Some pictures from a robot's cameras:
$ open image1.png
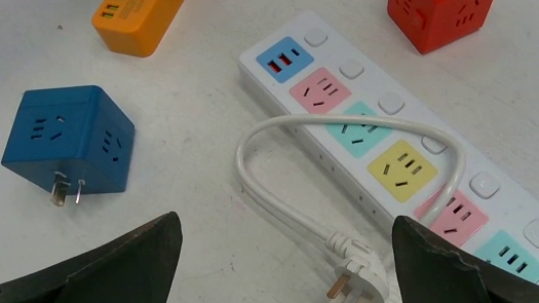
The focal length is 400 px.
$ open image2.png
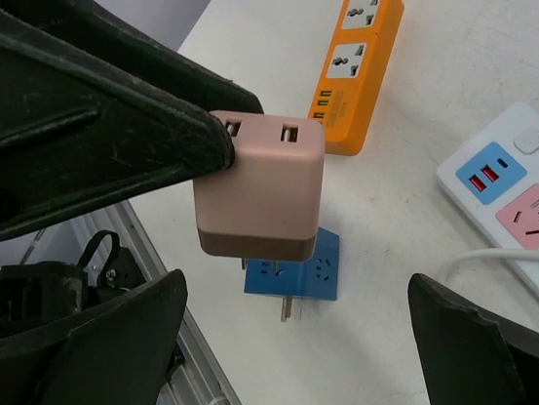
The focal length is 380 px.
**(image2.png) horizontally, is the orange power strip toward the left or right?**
right

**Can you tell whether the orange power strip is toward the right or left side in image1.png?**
left

